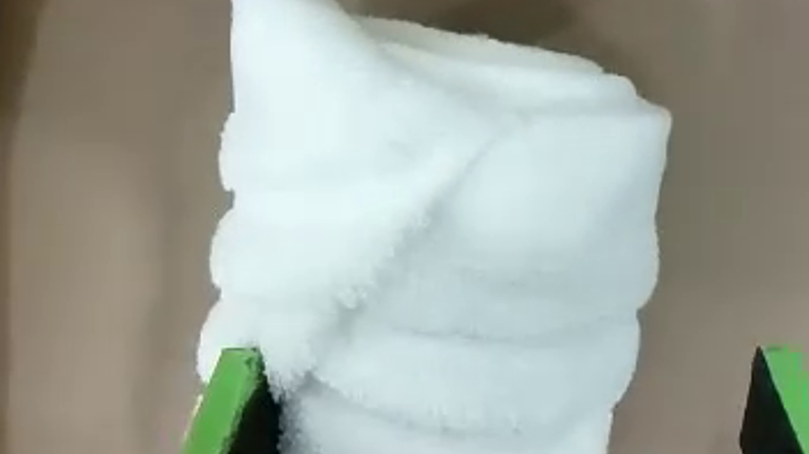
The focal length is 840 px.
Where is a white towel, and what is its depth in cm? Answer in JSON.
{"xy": [443, 286], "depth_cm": 11.9}
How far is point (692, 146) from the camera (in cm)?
18.8
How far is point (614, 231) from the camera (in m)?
0.125
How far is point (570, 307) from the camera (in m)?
0.126
